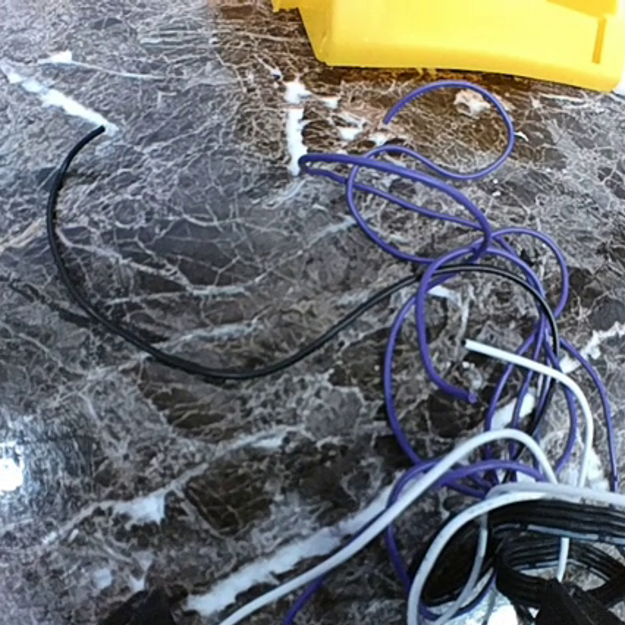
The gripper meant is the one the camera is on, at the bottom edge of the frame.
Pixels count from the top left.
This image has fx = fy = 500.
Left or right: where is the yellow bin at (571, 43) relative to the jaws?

right

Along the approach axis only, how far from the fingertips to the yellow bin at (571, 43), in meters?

0.109

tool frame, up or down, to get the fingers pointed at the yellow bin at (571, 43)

up

